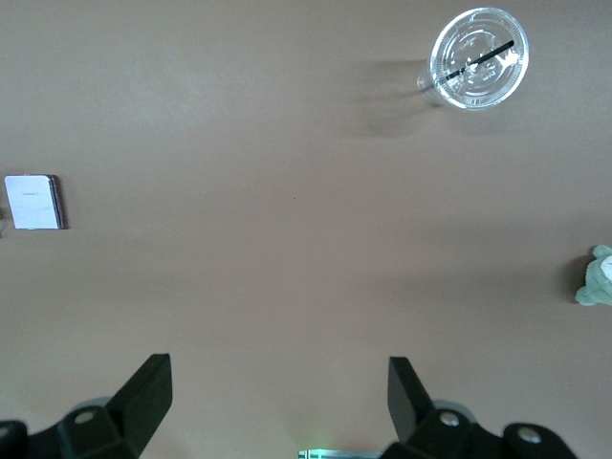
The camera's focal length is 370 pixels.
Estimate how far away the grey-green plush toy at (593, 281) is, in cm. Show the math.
True size ≈ 8.6 cm
Edges: (593, 248), (593, 305)
Size in pixels = 305 − 248 = 57 px
Depth = focal length × true size / size in pixels = 370 × 8.6 / 57 = 55.8 cm
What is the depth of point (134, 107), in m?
0.546
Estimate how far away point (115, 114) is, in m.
0.550
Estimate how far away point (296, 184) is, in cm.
56.0
